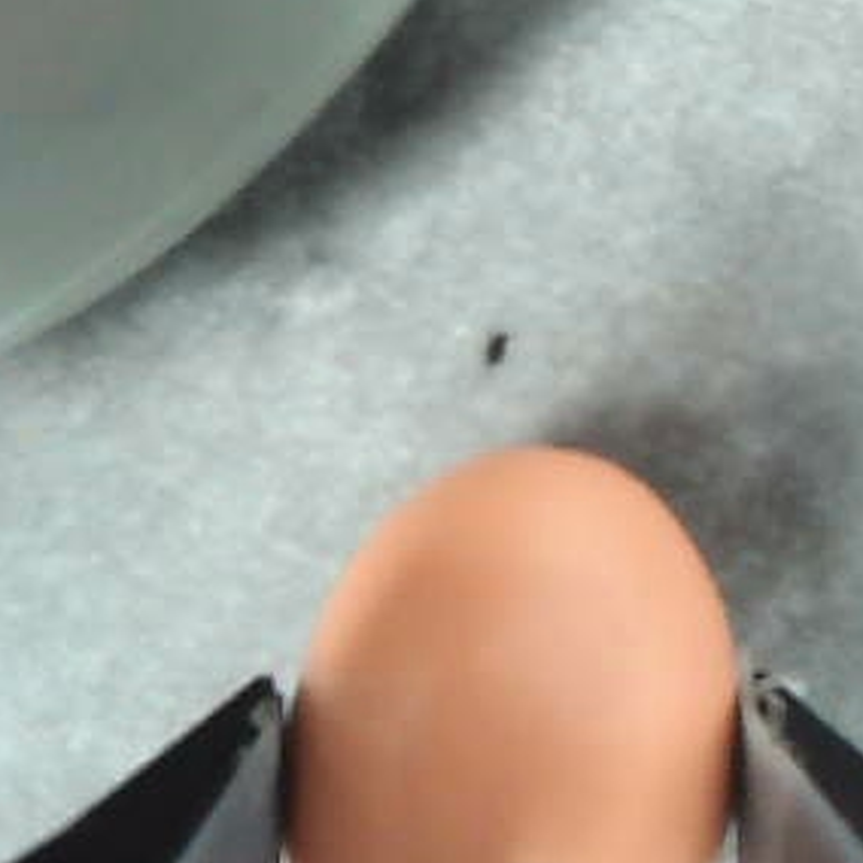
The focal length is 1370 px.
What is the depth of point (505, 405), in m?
0.153
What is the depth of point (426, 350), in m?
0.155
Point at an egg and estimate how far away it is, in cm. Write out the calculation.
Location: (515, 703)
Opposite edges: (289, 756), (729, 772)
Apparent size = √((729 - 289)² + (772 - 756)²) = 440 px
Physical size ≈ 3.9 cm
Distance = focal length · physical size / apparent size = 1370 · 3.9 / 440 = 12.1 cm
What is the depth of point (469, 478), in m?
0.128
